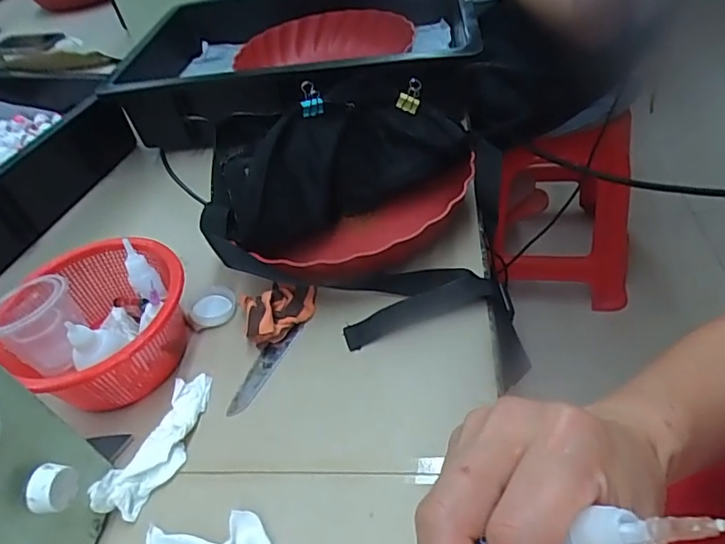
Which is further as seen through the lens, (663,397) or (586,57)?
(586,57)

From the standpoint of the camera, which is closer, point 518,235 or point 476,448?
point 476,448

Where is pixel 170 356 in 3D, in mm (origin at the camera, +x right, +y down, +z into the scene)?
(-155, 68, 435)

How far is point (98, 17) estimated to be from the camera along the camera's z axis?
4.086 ft

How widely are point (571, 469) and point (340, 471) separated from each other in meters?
0.223

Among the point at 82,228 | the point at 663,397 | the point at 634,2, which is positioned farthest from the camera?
the point at 634,2

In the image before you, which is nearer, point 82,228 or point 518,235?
point 82,228

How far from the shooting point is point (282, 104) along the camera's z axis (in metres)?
0.612

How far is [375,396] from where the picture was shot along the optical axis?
15.62 inches

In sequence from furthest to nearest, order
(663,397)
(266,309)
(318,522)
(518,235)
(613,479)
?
(518,235), (266,309), (318,522), (663,397), (613,479)

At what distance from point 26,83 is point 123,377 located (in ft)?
1.822

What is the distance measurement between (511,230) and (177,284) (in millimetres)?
1086

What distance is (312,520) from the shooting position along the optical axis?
343mm

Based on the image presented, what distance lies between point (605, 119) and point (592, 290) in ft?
1.418

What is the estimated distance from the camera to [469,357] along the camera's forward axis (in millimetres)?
409

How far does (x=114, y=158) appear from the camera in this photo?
697 mm

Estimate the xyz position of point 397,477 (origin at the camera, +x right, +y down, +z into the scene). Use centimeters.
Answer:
(2.3, 13.5, 35.4)

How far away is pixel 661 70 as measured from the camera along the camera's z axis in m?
1.047

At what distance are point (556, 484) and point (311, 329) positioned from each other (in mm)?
308

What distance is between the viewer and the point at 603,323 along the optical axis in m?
1.322

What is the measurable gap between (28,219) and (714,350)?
63.8 cm

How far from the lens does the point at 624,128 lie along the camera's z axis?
1061 millimetres

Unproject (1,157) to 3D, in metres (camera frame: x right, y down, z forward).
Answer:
(-0.458, -0.145, 0.686)
